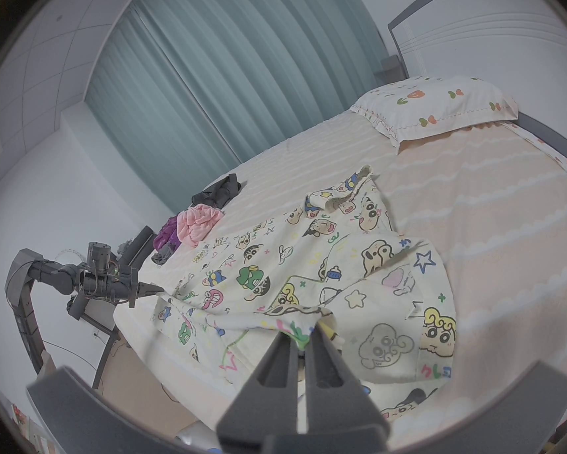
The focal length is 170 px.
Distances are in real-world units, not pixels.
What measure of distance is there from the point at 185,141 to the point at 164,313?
1.944 metres

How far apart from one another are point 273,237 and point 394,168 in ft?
0.946

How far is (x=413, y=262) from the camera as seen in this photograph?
14.8 cm

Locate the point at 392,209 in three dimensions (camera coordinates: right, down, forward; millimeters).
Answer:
(169, -28, 235)

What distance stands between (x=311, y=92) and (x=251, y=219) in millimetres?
1323

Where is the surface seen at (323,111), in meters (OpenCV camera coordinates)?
(0.324, -0.987, 1.267)

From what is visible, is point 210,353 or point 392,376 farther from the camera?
point 210,353

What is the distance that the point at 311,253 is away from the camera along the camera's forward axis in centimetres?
26.6

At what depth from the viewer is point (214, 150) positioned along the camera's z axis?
1696 millimetres

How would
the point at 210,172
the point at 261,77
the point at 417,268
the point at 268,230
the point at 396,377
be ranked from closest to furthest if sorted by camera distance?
1. the point at 396,377
2. the point at 417,268
3. the point at 268,230
4. the point at 261,77
5. the point at 210,172

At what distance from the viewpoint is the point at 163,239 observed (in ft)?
2.412

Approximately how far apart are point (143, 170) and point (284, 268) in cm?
285.5

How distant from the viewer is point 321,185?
0.404m

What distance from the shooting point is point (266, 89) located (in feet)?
4.005

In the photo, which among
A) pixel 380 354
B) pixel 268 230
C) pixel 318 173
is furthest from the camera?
pixel 318 173

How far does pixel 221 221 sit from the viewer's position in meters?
0.627

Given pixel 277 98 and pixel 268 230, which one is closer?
pixel 268 230

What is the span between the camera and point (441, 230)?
0.164 m

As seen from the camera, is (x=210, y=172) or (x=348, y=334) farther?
(x=210, y=172)

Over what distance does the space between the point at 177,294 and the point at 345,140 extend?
28.13 inches

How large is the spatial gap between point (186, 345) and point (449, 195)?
0.516 meters

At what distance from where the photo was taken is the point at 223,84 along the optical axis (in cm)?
123.0

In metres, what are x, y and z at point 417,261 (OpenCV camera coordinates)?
(0.139, 0.035, 0.144)
